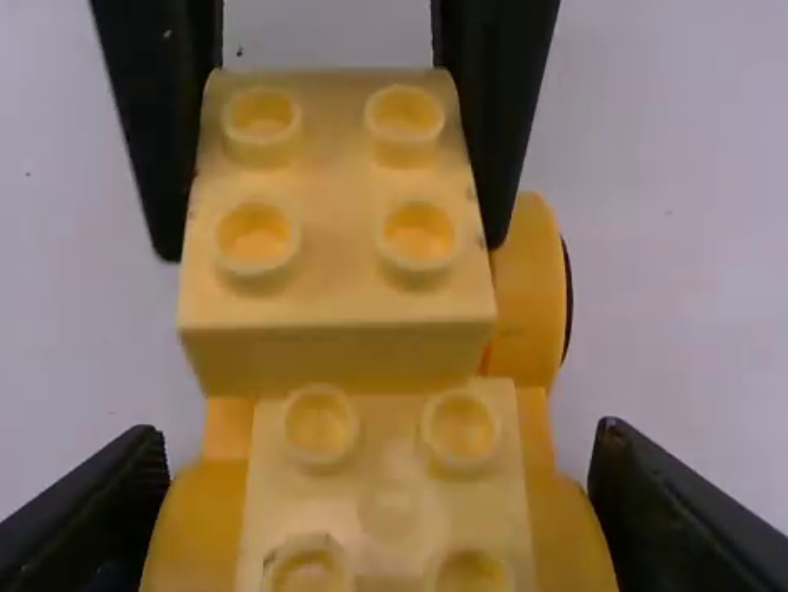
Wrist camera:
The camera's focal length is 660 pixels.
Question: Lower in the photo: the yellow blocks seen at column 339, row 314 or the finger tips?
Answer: The finger tips are lower in the photo.

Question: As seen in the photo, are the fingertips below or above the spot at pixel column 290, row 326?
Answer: In the photo, the fingertips are below the spot at pixel column 290, row 326.

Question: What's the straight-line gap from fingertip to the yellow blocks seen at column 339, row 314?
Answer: About 1.5 in from the yellow blocks seen at column 339, row 314.

